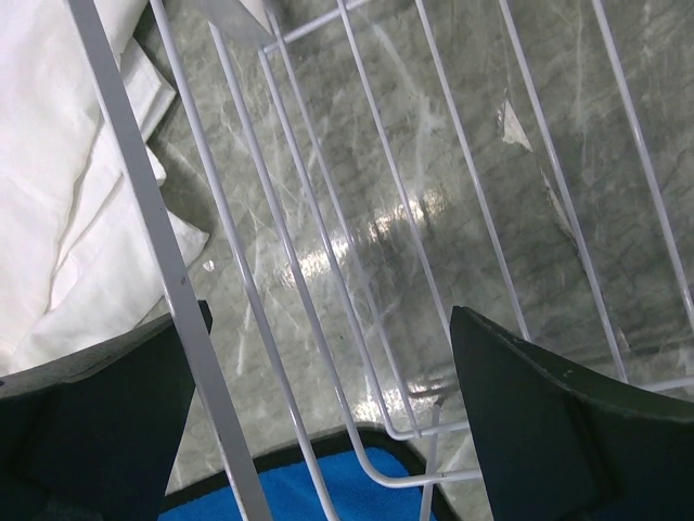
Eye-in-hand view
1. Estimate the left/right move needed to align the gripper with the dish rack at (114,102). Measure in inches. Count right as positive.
-2.2
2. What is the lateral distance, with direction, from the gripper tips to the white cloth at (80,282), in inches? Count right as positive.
-5.9
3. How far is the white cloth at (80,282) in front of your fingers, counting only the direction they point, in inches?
2.5
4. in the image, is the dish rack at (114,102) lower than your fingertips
no
